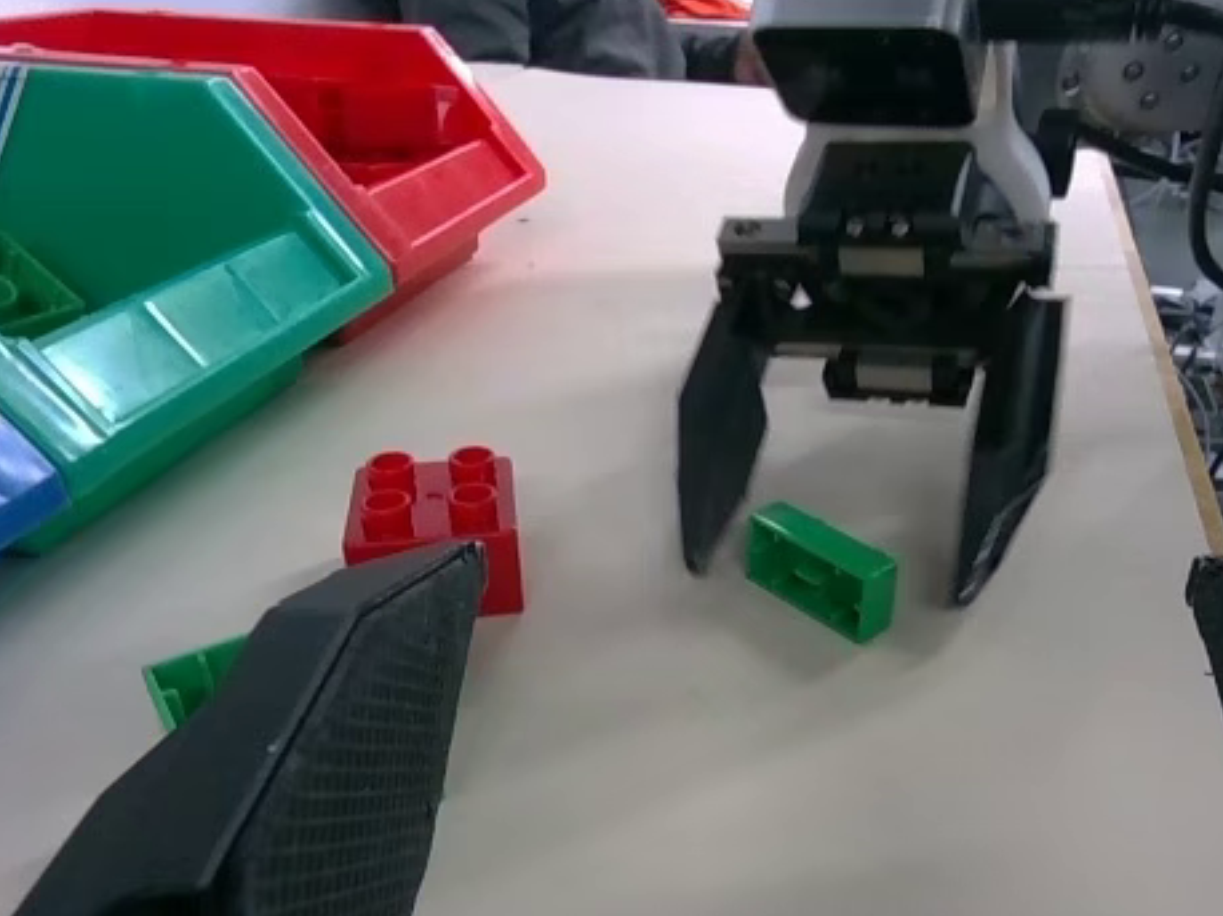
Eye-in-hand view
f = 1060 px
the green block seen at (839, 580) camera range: 213mm
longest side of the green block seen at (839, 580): 36mm
